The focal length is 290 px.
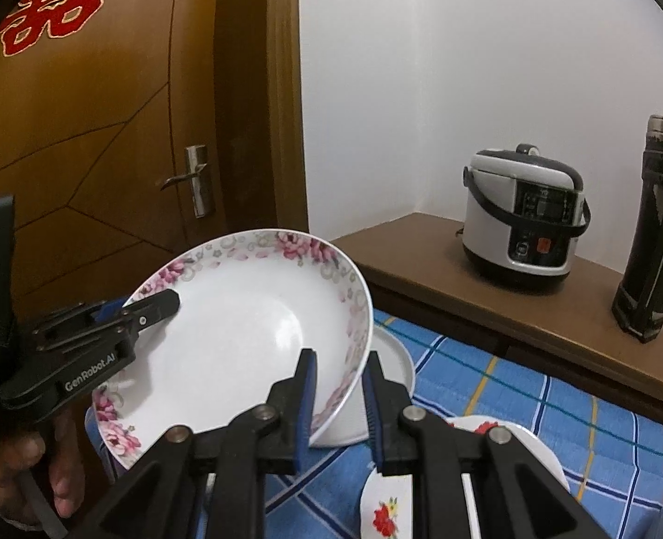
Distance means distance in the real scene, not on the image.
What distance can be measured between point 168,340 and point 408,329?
30.9 centimetres

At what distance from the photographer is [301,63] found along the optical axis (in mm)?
394

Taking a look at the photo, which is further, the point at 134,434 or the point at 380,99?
the point at 380,99

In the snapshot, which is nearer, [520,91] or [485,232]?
[485,232]

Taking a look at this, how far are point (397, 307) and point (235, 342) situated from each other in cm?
33.6

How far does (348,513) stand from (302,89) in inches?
22.15

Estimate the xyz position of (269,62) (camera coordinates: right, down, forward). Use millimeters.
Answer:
(-99, -330, 356)

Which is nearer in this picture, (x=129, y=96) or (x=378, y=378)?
(x=378, y=378)

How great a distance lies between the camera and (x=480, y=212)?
38.2 centimetres

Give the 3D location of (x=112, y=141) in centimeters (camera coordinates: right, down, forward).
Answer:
(-41.2, -24.9, 37.5)

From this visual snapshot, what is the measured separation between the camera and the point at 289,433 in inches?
2.67

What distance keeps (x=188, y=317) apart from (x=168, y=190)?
44.7 cm

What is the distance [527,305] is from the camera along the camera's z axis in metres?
0.334

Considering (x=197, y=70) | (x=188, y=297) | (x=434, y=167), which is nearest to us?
(x=188, y=297)

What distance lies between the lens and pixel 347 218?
1.951ft

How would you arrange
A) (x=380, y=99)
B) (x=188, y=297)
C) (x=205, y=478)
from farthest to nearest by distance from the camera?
(x=380, y=99) > (x=188, y=297) > (x=205, y=478)

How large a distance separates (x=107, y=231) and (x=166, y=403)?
476 mm

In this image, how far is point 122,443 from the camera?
0.092 meters

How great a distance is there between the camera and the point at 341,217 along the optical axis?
0.583 metres

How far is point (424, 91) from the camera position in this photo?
25.40 inches

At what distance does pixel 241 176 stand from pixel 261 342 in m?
0.437

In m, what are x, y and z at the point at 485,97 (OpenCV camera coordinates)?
(0.380, -0.439, 0.540)

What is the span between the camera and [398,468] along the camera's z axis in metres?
0.060
